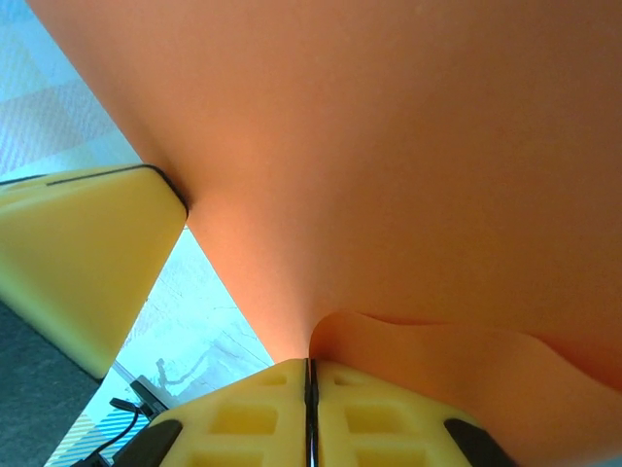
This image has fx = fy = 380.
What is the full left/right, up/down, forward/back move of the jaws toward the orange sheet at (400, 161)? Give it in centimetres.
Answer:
right by 1.0 cm, up by 6.0 cm, back by 2.3 cm
